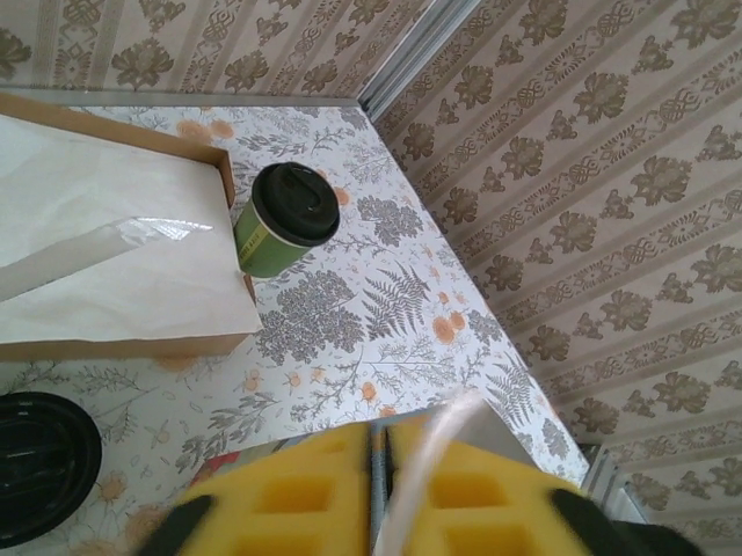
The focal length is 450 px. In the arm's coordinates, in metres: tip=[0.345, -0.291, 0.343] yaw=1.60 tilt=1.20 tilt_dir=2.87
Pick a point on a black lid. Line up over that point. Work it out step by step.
Black lid: at (295, 202)
Going straight down, the gripper lands: below the picture
Gap right in the picture: about 0.052 m
Gap up in the picture: about 0.271 m
Picture right, in the arm's axes = (cos(yaw), sin(yaw)) = (cos(1.60), sin(1.60)) = (-0.029, 1.000)
Picture up, in the arm's axes = (-sin(yaw), cos(yaw)) = (-1.000, -0.029)
Move = gap right * picture right + gap up * picture up = 0.052 * (-0.029, 1.000) + 0.271 * (-1.000, -0.029) = (-0.273, 0.044) m
New position = tip + move = (0.345, -0.291) + (-0.273, 0.044) = (0.072, -0.247) m
Length of the move = sqrt((-0.273)^2 + 0.044^2) = 0.277 m
Lined up already (within 0.02 m)? 0.277 >= 0.02, so no
